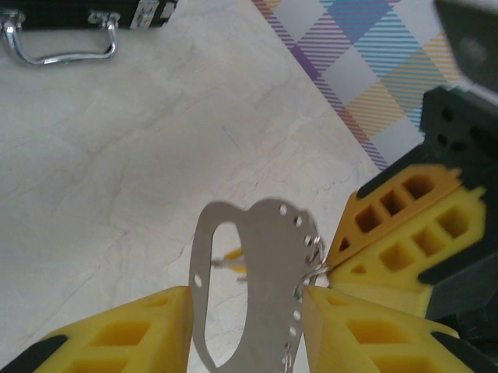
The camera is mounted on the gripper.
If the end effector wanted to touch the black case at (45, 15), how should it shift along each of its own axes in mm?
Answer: left 187, up 93, forward 258
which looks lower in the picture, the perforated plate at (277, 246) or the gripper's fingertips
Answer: The gripper's fingertips
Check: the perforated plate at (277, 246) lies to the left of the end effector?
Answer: No
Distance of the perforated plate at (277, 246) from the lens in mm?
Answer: 139
